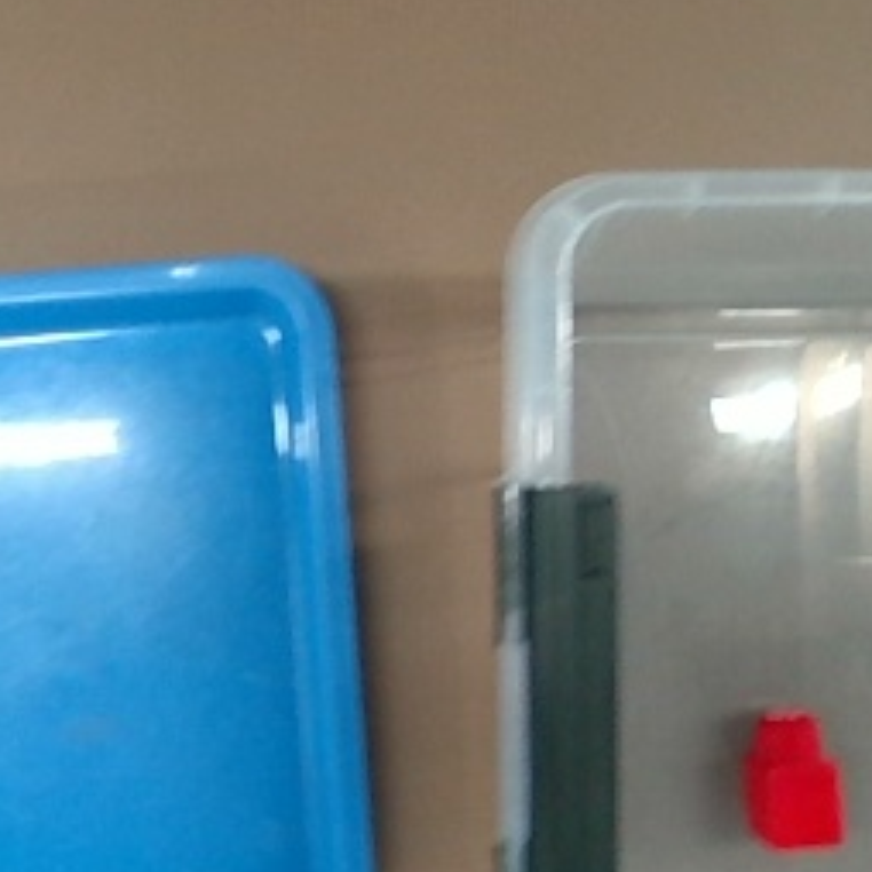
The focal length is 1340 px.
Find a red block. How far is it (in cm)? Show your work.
Location: (787, 781)
Edges: (785, 710), (799, 850)
Span in pixels = √((799 - 785)² + (850 - 710)²) = 141 px
Real span ≈ 6.0 cm
Distance = focal length × real span / span in pixels = 1340 × 6.0 / 141 = 57.0 cm
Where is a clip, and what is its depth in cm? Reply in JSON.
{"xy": [561, 702], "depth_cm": 43.9}
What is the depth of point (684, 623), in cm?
60.6
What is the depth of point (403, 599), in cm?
61.0
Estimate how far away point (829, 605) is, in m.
0.604
